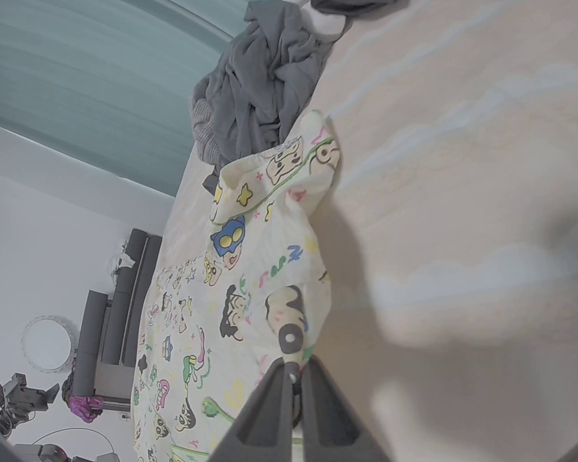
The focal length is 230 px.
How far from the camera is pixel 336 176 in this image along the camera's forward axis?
0.495ft

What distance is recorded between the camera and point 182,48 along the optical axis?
1056 millimetres

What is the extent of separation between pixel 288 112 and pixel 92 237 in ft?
7.503

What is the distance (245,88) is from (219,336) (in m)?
0.237

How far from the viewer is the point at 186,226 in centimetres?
47.8

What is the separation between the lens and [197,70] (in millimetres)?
1191

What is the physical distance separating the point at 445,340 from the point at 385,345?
0.026 metres

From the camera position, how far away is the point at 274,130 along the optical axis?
9.10 inches

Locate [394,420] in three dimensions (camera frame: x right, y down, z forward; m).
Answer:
(0.042, 0.076, 0.071)

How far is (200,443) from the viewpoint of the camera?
5.97 inches

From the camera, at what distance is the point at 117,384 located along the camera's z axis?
149.8 centimetres

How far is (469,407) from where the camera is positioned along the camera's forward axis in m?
0.053

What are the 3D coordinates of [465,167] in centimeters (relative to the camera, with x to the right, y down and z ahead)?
(7.7, -2.8, 8.4)

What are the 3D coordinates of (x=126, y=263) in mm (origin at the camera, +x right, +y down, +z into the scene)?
(-1426, 274, 1759)

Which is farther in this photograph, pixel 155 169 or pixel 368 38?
pixel 155 169

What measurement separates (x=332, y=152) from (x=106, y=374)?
7.978 feet

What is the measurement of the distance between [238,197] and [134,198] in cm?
229.3

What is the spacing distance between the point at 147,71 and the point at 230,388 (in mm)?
1736

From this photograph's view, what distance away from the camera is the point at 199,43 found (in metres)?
1.036

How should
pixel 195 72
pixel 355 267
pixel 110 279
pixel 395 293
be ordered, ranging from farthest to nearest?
pixel 110 279 → pixel 195 72 → pixel 355 267 → pixel 395 293

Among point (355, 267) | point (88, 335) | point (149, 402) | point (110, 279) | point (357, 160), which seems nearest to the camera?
point (355, 267)

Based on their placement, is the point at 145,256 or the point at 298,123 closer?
the point at 298,123
